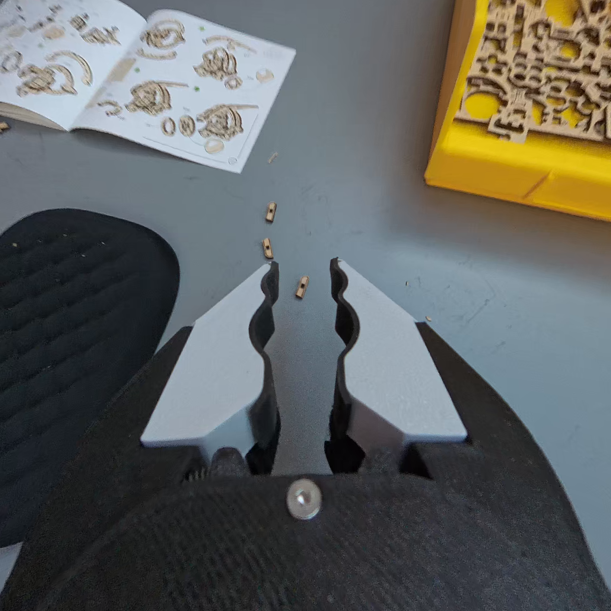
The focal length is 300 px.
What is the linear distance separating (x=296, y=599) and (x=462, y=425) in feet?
0.148

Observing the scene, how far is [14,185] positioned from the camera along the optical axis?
22.6 cm

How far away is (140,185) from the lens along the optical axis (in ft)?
0.732

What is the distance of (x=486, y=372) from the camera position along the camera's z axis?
179 mm

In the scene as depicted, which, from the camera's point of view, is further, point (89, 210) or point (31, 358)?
point (89, 210)

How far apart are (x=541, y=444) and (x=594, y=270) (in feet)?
0.391

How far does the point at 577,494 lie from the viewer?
16.0 cm

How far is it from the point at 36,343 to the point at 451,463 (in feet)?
0.695

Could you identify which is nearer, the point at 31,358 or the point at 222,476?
the point at 222,476

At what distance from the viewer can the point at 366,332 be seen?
91mm

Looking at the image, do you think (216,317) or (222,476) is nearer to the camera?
(222,476)

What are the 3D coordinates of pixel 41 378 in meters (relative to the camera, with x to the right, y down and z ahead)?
(-0.142, 0.038, 0.166)

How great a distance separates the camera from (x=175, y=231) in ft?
0.694

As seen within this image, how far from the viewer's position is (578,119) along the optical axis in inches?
8.83

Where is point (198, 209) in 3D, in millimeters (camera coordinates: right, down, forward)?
(-78, -70, 216)

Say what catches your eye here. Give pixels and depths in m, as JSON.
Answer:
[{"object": "grey table", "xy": [377, 126], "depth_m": 0.233}, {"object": "yellow bin", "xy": [532, 181], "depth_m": 0.167}, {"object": "open instruction booklet", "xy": [118, 76], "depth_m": 0.241}]

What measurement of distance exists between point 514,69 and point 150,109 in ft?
0.954

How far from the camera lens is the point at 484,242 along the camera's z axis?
202 millimetres
